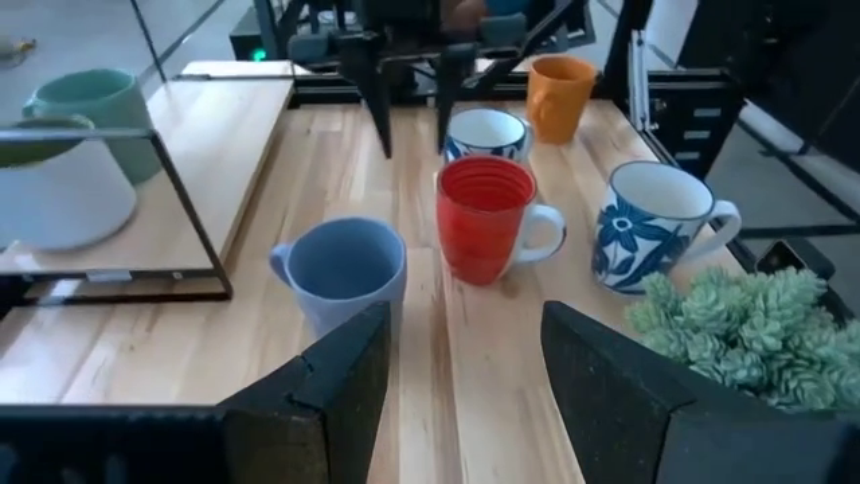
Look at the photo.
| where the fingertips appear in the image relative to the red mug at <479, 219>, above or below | Below. |
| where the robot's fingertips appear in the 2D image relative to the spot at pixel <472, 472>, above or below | Above. |
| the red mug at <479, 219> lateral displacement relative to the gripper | Right 2.7 centimetres. |
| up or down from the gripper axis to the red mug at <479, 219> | Down. |
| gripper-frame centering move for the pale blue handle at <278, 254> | Left 13.4 centimetres and down 7.0 centimetres. |
